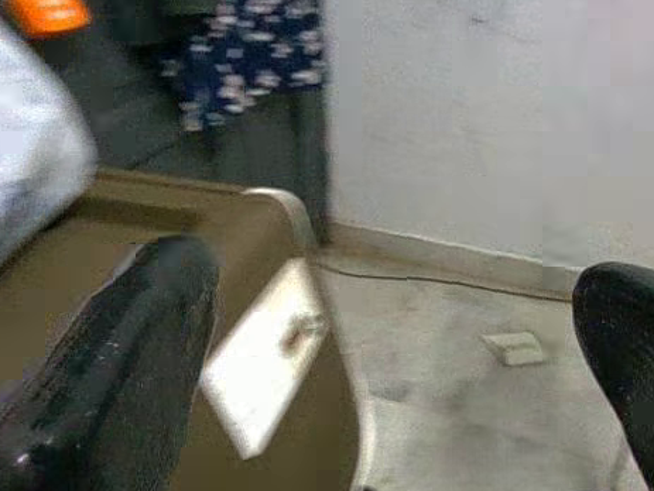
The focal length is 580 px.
viewer distance to the surface at x=182, y=354 (meters) = 0.086
est. distance the surface at x=225, y=85 to the surface at x=182, y=354 (meters) = 0.877
3D distance between the surface at x=602, y=360 and the surface at x=164, y=213 (meters) = 0.279
camera depth of the surface at x=68, y=6 (meters) = 0.673
the surface at x=164, y=213 depth (from camera) (meters) = 0.332
Euclidean distance the surface at x=64, y=185 to the surface at x=68, y=6 (meters) = 0.441
the surface at x=175, y=395 camera depth (meters) = 0.083
